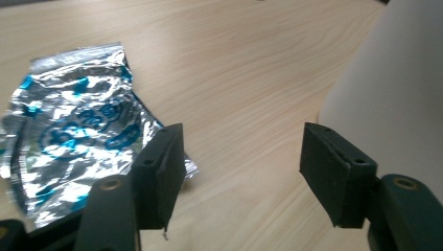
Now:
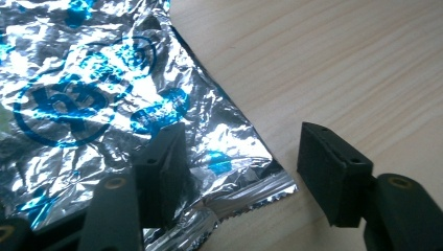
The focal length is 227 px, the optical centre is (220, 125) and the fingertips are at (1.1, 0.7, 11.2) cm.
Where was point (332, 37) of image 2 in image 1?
[236, 95]
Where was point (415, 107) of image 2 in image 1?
[276, 137]
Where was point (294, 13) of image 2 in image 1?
[214, 79]
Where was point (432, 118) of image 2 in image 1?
[283, 144]
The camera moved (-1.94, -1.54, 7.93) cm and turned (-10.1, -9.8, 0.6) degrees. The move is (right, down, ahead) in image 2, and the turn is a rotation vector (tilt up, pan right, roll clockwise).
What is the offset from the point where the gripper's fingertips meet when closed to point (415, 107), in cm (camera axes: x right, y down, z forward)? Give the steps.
Match in image 1: (276, 137)
Lens distortion: small
With the camera's turn undone = (276, 137) rotated by (10.1, 9.8, -0.6) degrees = (320, 95)
Parallax in x = 320 - 415 = -95 px
Pixels from centre = 320 - 220 = 100 px
Depth = (focal length × move right - pixels from centre × move ahead) / parallax = (227 × (-1.94) - 100 × 7.93) / (-95) = (-440.38 - 793) / (-95) = -1233.38 / (-95) = 13.0 cm
Right of the camera = (x - centre x) × depth / focal length = (415 - 220) × 13.0 / 227 = 11.2 cm
Down from the camera = (y - centre y) × depth / focal length = (107 - 125) × 13.0 / 227 = -1.0 cm
Offset = (right, down, depth) - fingertips = (11.2, -1.0, 13.0) - (1.1, 0.7, 11.2) = (10.1, -1.7, 1.8) cm
Between the fingers? no
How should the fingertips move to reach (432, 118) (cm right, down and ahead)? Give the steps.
Match in image 1: (283, 144)
Lens distortion: small
With the camera's turn undone = (283, 144) rotated by (10.1, 9.8, -0.6) degrees = (328, 103)
Parallax in x = 328 - 432 = -104 px
Pixels from centre = 328 - 220 = 108 px
Depth = (focal length × move right - pixels from centre × move ahead) / parallax = (227 × (-1.94) - 108 × 7.93) / (-104) = (-440.38 - 856.44) / (-104) = -1296.82 / (-104) = 12.5 cm
Right of the camera = (x - centre x) × depth / focal length = (432 - 220) × 12.5 / 227 = 11.7 cm
Down from the camera = (y - centre y) × depth / focal length = (118 - 125) × 12.5 / 227 = -0.4 cm
Offset = (right, down, depth) - fingertips = (11.7, -0.4, 12.5) - (1.1, 0.7, 11.2) = (10.6, -1.1, 1.3) cm
Between the fingers? no
